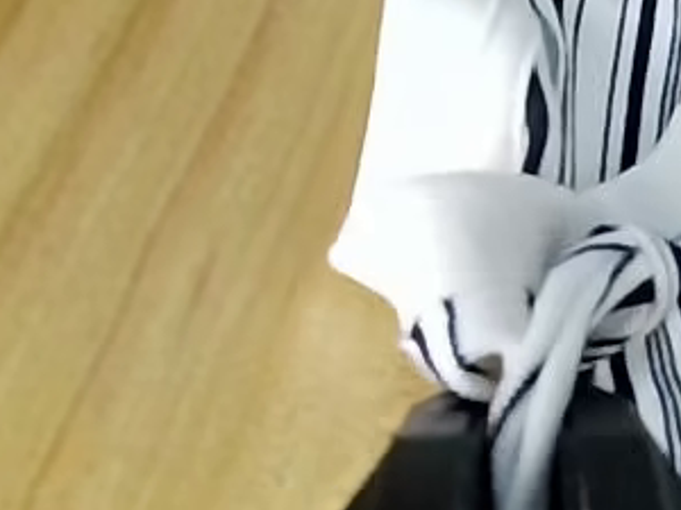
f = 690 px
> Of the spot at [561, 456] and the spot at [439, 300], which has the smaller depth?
The spot at [561, 456]
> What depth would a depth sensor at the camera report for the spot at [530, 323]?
0.078 m
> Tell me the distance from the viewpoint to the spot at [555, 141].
0.132 m
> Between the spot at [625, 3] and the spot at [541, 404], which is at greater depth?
The spot at [625, 3]
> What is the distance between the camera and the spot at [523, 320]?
0.079 m
